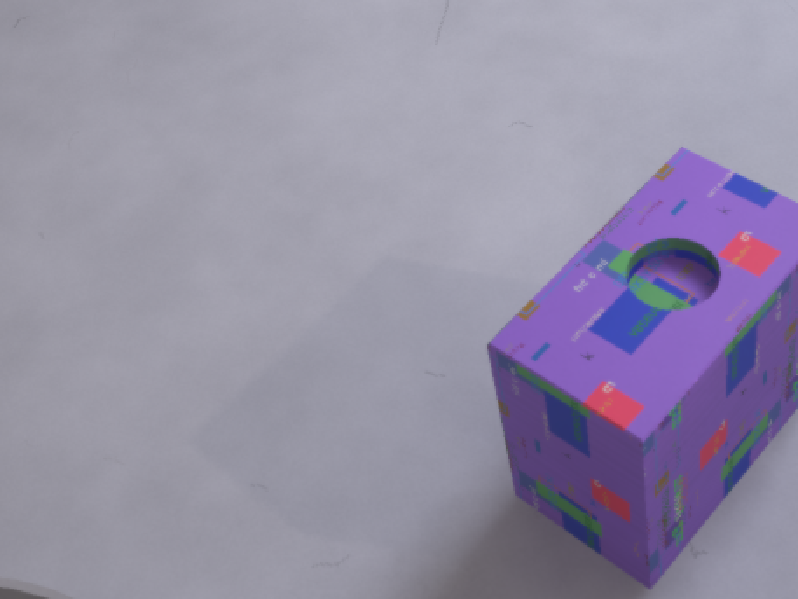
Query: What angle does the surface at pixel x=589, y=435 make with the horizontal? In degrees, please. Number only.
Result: 90
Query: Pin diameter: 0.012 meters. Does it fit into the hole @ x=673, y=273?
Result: yes
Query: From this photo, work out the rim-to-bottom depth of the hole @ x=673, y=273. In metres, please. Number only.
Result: 0.007
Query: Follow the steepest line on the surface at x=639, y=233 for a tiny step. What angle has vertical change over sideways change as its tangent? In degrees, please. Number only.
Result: 0
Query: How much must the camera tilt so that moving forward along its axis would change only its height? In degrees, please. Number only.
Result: 40
